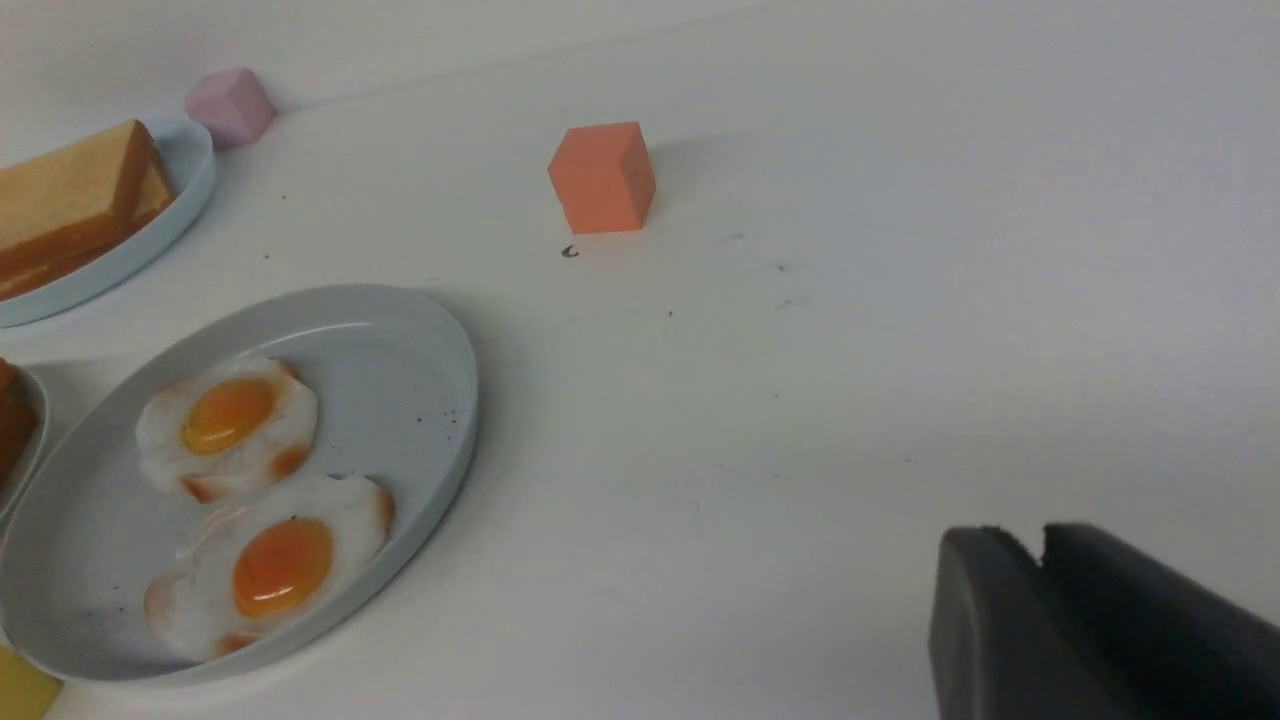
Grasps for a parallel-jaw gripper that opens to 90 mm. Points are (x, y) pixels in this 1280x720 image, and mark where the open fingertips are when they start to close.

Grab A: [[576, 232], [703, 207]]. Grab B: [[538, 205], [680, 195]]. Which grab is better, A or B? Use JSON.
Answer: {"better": "B", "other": "slips"}

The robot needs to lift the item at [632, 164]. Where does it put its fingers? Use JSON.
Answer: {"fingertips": [[546, 249], [670, 145]]}

